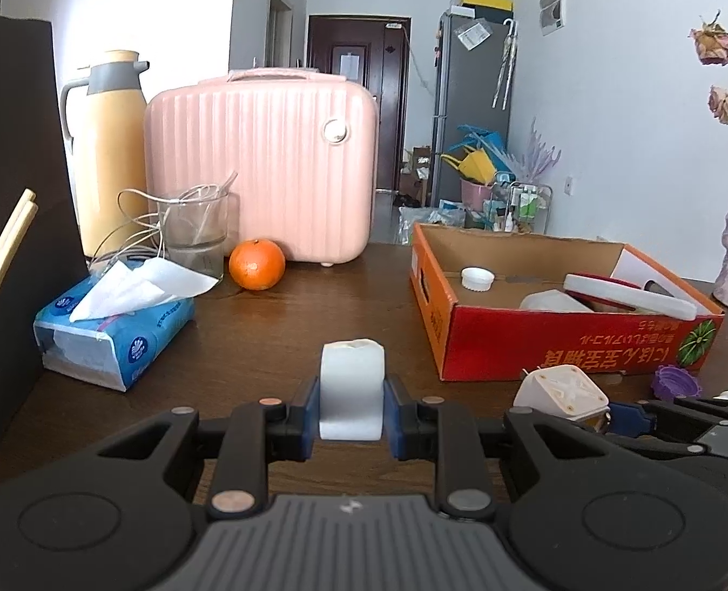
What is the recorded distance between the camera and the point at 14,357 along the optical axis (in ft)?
0.75

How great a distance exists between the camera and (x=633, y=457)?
6.5 centimetres

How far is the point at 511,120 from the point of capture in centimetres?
263.6

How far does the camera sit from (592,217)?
4.911 feet

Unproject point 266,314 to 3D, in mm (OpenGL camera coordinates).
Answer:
(-100, -20, -406)

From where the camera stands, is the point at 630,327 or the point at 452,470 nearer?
the point at 452,470

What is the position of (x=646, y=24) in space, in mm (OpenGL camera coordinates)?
(1011, 943, -910)

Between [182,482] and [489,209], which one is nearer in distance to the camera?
[182,482]

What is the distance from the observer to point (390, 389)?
0.13 metres

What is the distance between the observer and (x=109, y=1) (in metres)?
1.97

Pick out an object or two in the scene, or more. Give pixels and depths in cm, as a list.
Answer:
- white tape roll (352,389): 14.2 cm

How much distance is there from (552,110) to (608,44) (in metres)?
0.69

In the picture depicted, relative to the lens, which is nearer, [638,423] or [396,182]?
[638,423]

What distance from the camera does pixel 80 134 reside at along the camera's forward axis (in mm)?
439

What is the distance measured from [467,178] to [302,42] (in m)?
2.72

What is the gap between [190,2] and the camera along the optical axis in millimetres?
2024

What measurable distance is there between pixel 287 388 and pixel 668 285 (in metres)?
0.46

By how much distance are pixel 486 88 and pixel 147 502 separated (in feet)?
10.34
